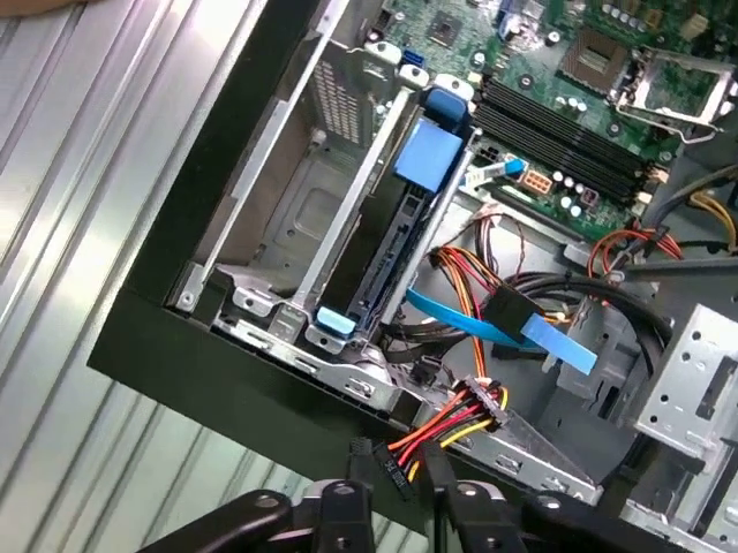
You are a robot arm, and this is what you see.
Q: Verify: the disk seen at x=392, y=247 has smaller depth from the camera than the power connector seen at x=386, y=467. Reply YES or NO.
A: NO
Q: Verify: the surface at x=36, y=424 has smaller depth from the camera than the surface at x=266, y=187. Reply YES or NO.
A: NO
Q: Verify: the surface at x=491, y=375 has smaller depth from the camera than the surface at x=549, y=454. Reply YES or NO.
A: NO
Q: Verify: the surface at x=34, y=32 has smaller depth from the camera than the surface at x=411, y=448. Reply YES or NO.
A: NO
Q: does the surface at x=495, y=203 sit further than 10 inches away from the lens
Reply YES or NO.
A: YES
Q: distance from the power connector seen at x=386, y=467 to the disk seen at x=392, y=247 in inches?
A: 3.6 inches
